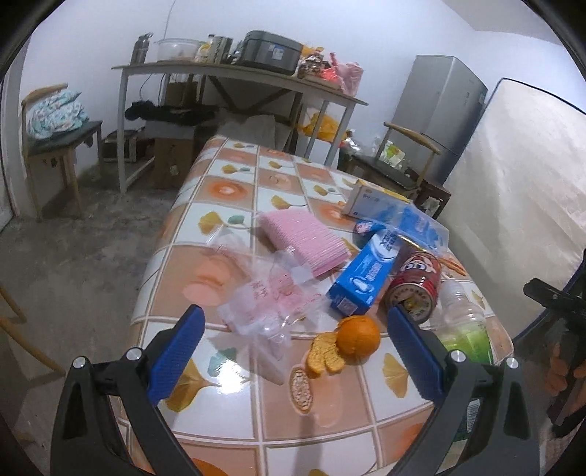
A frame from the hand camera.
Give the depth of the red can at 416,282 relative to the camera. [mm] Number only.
220

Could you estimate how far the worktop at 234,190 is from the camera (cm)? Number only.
36.6

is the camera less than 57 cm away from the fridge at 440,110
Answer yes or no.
No.

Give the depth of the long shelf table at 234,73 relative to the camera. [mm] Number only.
711

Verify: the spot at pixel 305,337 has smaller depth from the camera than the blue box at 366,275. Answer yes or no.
Yes.

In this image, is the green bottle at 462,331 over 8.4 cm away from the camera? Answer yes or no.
Yes.

